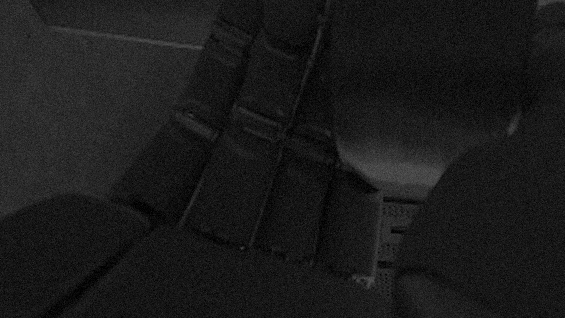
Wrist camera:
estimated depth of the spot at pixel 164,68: 1353 millimeters
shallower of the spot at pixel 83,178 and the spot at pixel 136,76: the spot at pixel 83,178
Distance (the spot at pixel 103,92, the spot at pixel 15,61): 251 millimeters
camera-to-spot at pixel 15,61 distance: 845 millimeters
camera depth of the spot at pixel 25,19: 859 millimeters
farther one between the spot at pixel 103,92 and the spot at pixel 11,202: the spot at pixel 103,92
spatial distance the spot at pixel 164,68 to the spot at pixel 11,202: 613 millimeters
